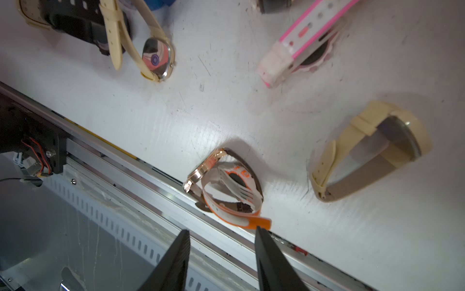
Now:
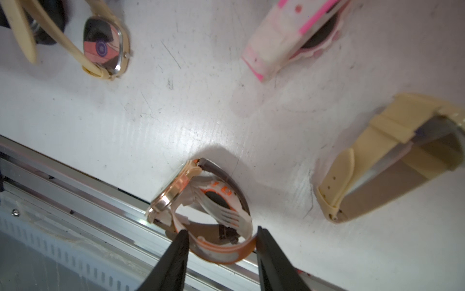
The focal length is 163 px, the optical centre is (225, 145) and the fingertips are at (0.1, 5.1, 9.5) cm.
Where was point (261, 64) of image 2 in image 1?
[267, 76]
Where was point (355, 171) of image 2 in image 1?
[336, 157]
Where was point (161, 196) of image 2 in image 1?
[195, 171]
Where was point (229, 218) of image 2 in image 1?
[246, 195]
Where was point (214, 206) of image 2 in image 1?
[235, 184]
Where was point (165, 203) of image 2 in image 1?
[197, 176]
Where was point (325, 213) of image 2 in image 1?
[316, 192]
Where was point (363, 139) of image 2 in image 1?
[344, 133]
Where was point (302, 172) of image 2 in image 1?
[300, 161]
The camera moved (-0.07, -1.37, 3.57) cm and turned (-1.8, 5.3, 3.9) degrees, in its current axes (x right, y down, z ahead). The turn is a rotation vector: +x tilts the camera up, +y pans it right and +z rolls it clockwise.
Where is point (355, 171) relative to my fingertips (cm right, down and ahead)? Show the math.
In image 1: (336, 157)
Lens distortion: small
Without the rotation = (336, 157) rotated by (1.8, -5.3, -3.9) degrees = (315, 145)
Disparity in x = 315 − 355 = -40 px
Pixels from centre = 315 − 225 = 90 px
Depth = (focal length × move right − pixels from centre × move ahead) ÷ disparity = (163 × (-0.07) − 90 × 3.57) ÷ (-40) = (-11.41 − 321.3) ÷ (-40) = -332.71 ÷ (-40) = 8.3 cm
Right of the camera = (x − centre x) × depth ÷ focal length = (355 − 225) × 8.3 ÷ 163 = 6.6 cm
Down from the camera = (y − centre y) × depth ÷ focal length = (171 − 145) × 8.3 ÷ 163 = 1.3 cm
Offset = (right, down, depth) − fingertips = (6.6, 1.3, 8.3) − (0.1, 5.1, 9.5) = (6.5, -3.8, -1.2) cm
Between the fingers? no
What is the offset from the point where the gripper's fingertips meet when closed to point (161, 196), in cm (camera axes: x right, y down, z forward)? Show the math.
In image 1: (195, 171)
Lens distortion: small
Without the rotation = (195, 171) rotated by (1.8, -5.3, -3.9) degrees = (181, 169)
Disparity in y = 169 − 196 = -27 px
Pixels from centre = 169 − 145 = 24 px
Depth = (focal length × move down − pixels from centre × move ahead) ÷ disparity = (163 × (-1.37) − 24 × 3.57) ÷ (-27) = (-223.31 − 85.68) ÷ (-27) = -308.99 ÷ (-27) = 11.4 cm
Right of the camera ≈ -4.5 cm
Down from the camera ≈ 3.3 cm
Offset = (right, down, depth) − fingertips = (-4.5, 3.3, 11.4) − (0.1, 5.1, 9.5) = (-4.6, -1.8, 1.9) cm
Between the fingers? no
